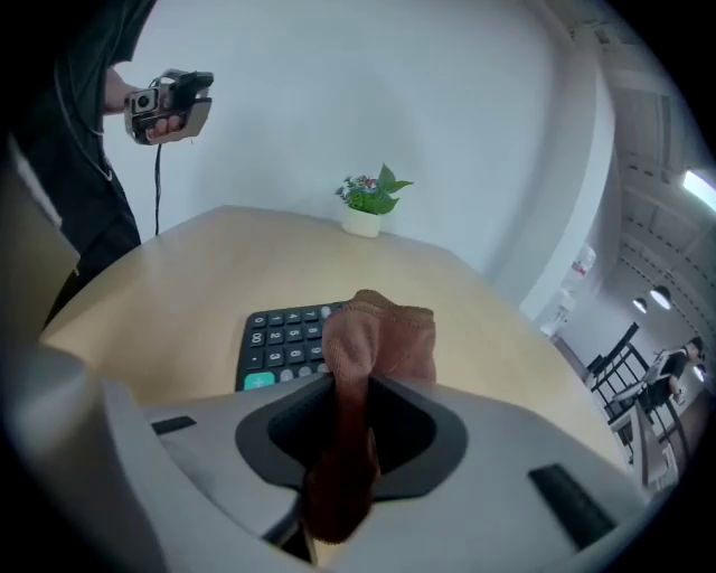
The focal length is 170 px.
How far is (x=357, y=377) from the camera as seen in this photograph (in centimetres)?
8.9

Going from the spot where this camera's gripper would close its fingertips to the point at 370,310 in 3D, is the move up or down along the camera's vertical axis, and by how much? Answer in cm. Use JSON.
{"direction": "up", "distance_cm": 3.5}

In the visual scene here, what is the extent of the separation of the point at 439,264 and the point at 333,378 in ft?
1.694

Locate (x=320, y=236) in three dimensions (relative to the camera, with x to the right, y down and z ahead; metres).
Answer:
(-0.094, -0.127, 0.429)

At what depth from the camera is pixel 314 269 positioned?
0.290 metres

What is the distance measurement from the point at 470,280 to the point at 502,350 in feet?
0.990

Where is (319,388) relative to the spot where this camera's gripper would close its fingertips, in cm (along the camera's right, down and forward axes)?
(-1.1, -0.1, -3.2)

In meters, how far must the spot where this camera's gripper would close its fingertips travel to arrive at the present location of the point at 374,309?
0.042

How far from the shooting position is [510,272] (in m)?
0.823

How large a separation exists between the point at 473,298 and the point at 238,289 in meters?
0.487

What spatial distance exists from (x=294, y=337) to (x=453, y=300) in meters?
0.326

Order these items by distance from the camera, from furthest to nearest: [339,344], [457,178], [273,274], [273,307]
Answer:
[457,178]
[273,274]
[273,307]
[339,344]

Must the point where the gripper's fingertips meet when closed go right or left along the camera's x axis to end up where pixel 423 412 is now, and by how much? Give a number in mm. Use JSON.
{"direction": "right", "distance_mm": 33}

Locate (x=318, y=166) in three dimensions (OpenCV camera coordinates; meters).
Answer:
(-0.130, -0.407, 0.500)

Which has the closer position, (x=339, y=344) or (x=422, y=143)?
(x=339, y=344)

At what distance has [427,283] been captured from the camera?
36.5 centimetres

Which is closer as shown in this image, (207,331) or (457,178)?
(207,331)

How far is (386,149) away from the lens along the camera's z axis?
1.619 ft

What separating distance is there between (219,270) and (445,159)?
2.611ft

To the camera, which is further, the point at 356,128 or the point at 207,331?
the point at 356,128

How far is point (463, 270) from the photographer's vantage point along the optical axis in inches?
21.69

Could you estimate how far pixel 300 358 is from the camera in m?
0.125

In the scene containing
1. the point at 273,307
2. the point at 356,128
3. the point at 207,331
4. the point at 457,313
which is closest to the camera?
the point at 207,331

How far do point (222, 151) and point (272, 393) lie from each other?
0.749 meters

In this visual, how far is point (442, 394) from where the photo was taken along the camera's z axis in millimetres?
63

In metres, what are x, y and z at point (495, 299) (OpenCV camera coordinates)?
(0.414, 0.044, 0.416)

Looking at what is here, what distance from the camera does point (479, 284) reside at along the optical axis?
47.4cm
